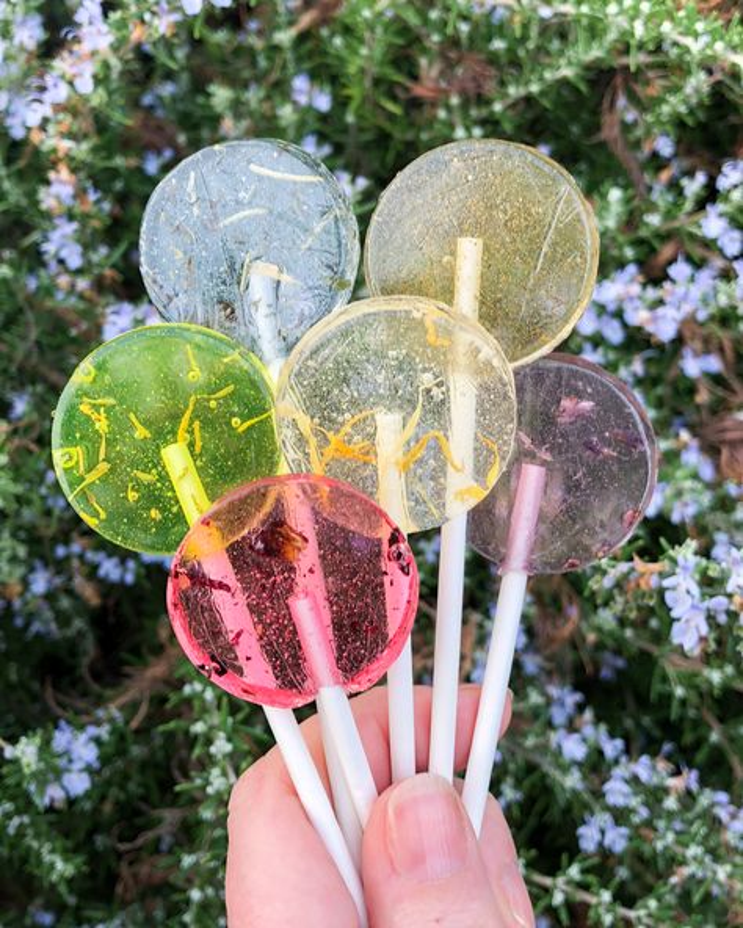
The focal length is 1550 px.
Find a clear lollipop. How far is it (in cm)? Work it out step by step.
Pixel: (492, 281)
Edges: (441, 775), (497, 140)
Apparent size = sqrt((497 - 441)^2 + (775 - 140)^2) = 637 px
Physical size: about 11.7 cm
Depth = focal length * physical size / apparent size = 1550 * 11.7 / 637 = 28.5 cm
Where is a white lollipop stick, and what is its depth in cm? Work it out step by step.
Pixel: (273, 361)
Edges: (259, 262), (358, 864)
Apparent size = sqrt((358 - 259)^2 + (864 - 262)^2) = 610 px
Physical size: about 11.4 cm
Depth = focal length * physical size / apparent size = 1550 * 11.4 / 610 = 29.0 cm
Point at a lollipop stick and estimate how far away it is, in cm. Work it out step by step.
Pixel: (456, 525)
Edges: (442, 775), (471, 239)
Apparent size = sqrt((471 - 442)^2 + (775 - 239)^2) = 537 px
Physical size: about 10.0 cm
Depth = focal length * physical size / apparent size = 1550 * 10.0 / 537 = 28.9 cm
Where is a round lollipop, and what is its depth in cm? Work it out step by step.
Pixel: (160, 475)
Edges: (123, 339), (362, 922)
Apparent size = sqrt((362 - 123)^2 + (922 - 339)^2) = 630 px
Physical size: about 11.1 cm
Depth = focal length * physical size / apparent size = 1550 * 11.1 / 630 = 27.3 cm
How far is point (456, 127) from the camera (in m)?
0.363
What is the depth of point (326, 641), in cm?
27.2
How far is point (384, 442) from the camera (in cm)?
27.7
